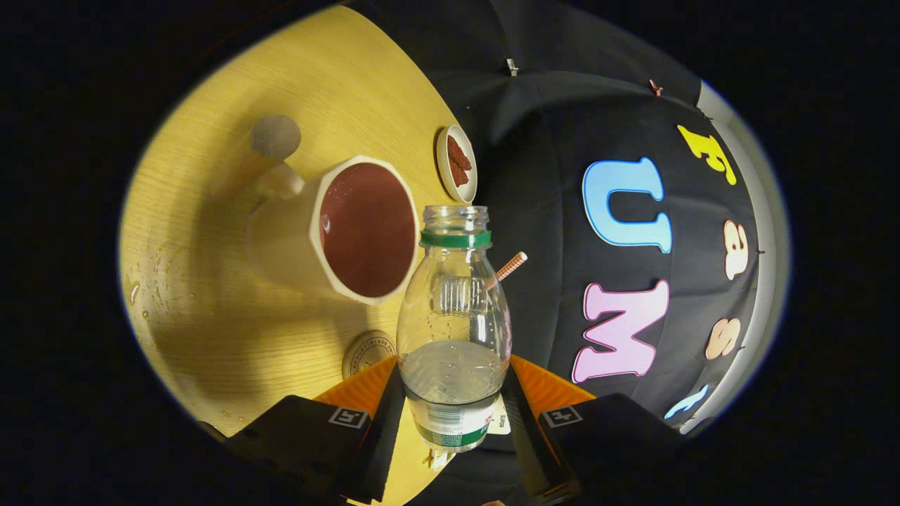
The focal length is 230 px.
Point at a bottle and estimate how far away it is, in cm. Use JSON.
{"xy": [454, 336], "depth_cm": 9.5}
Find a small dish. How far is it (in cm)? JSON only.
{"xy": [467, 197], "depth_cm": 53.3}
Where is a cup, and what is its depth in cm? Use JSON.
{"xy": [311, 258], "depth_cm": 6.4}
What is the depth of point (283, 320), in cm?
14.6
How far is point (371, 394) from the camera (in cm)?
8.8
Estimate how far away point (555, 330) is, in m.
0.574
